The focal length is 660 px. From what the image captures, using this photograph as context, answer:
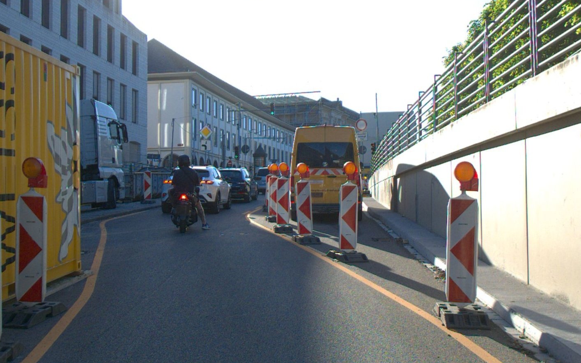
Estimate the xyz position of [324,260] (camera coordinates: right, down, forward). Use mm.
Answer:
(551, 1207, 10737)

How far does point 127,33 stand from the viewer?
168ft

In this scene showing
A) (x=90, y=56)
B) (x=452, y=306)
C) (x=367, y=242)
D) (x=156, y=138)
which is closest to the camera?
(x=452, y=306)

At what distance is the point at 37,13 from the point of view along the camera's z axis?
3724cm

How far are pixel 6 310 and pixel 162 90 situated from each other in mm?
64845

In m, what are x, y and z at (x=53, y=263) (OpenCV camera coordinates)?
(-2.56, 0.84, 7.12)

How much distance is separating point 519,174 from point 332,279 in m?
2.74

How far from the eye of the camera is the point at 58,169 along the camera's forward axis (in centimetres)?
783

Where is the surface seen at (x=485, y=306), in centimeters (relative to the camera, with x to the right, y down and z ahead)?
(200, 123, 689)

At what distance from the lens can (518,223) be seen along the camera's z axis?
8.36 metres

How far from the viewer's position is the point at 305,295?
7.79 meters

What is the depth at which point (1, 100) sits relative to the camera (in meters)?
6.36

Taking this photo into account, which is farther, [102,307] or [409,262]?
[409,262]

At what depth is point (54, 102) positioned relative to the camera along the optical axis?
7721 millimetres

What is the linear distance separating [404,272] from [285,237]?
4878mm

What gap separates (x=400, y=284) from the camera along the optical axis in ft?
28.4

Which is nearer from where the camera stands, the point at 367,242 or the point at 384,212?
the point at 367,242

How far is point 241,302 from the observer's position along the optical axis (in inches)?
292

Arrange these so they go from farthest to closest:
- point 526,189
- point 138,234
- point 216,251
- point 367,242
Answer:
point 138,234, point 367,242, point 216,251, point 526,189

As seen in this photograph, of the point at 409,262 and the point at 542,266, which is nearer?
the point at 542,266

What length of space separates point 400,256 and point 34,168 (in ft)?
21.5

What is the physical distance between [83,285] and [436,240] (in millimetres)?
6647

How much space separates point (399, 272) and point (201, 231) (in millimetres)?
6647
